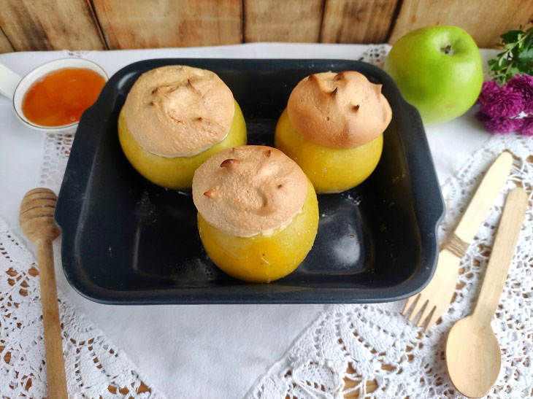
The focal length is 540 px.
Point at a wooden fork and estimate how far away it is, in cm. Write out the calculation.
Location: (458, 247)
Edges: (418, 326), (508, 152)
Apparent size = sqrt((508 - 418)^2 + (326 - 152)^2) = 196 px
Physical size ≈ 14.6 cm
Depth = focal length * physical size / apparent size = 540 * 14.6 / 196 = 40.2 cm
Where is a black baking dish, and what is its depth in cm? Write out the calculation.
Location: (163, 222)
Edges: (58, 207), (441, 204)
Apparent size = sqrt((441 - 58)^2 + (207 - 204)^2) = 383 px
Physical size ≈ 27.3 cm
Depth = focal length * physical size / apparent size = 540 * 27.3 / 383 = 38.5 cm
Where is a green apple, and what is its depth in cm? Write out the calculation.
Location: (436, 71)
Edges: (409, 32), (465, 111)
Apparent size = sqrt((465 - 409)^2 + (111 - 32)^2) = 97 px
Physical size ≈ 7.7 cm
Depth = focal length * physical size / apparent size = 540 * 7.7 / 97 = 42.9 cm
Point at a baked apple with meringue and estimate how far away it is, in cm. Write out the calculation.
Location: (255, 212)
Edges: (231, 148), (280, 276)
Apparent size = sqrt((280 - 231)^2 + (276 - 148)^2) = 137 px
Physical size ≈ 8.7 cm
Depth = focal length * physical size / apparent size = 540 * 8.7 / 137 = 34.3 cm
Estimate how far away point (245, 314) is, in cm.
37.7
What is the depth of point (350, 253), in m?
0.39
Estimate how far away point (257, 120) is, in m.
0.45
